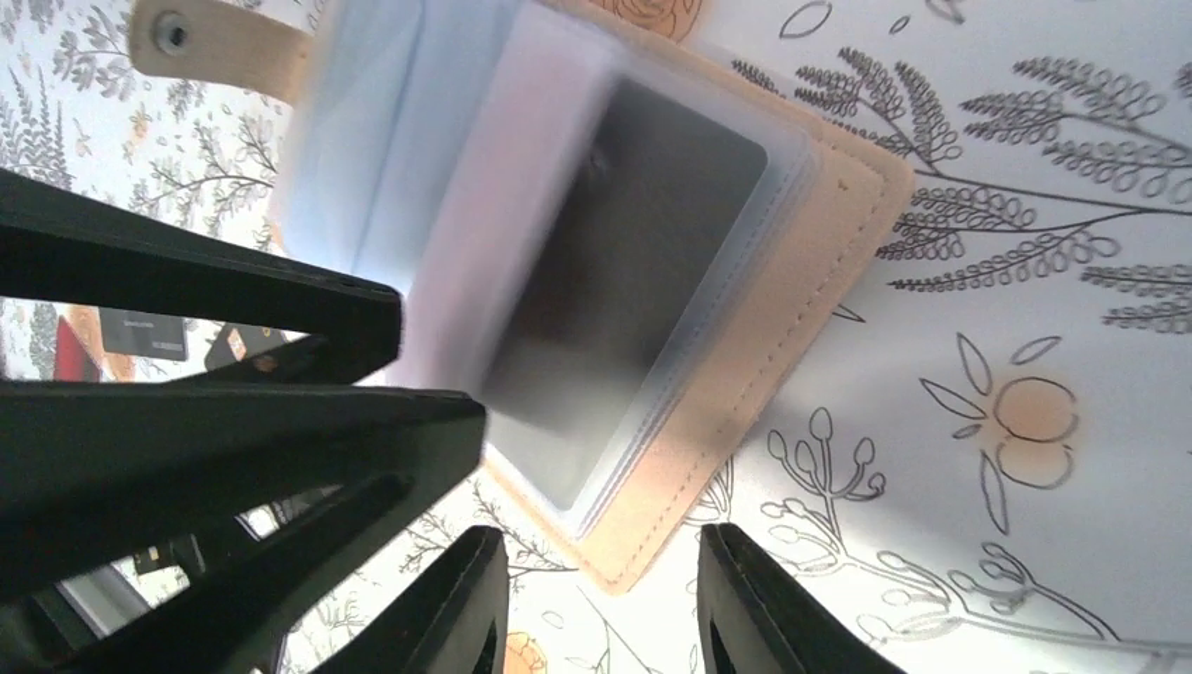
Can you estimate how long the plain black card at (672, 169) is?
9.0 cm
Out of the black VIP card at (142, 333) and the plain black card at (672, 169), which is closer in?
the plain black card
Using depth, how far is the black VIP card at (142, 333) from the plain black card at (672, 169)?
26.2 cm
